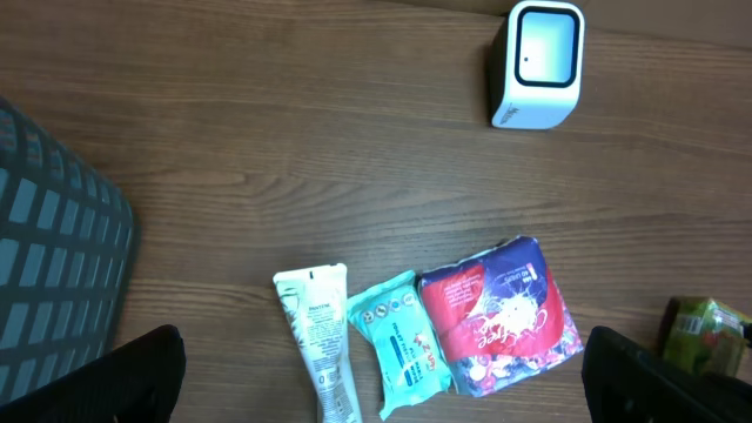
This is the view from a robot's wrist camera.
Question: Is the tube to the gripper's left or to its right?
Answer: Left.

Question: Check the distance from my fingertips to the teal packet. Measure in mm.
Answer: Approx. 301 mm.

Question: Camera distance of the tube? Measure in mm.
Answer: Approx. 385 mm.

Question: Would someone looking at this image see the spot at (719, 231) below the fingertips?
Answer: No.

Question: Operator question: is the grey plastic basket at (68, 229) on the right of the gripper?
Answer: No.

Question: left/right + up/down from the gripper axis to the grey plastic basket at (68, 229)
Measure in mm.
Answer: Left by 218 mm, down by 56 mm.

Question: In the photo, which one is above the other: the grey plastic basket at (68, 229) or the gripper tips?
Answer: The grey plastic basket at (68, 229).

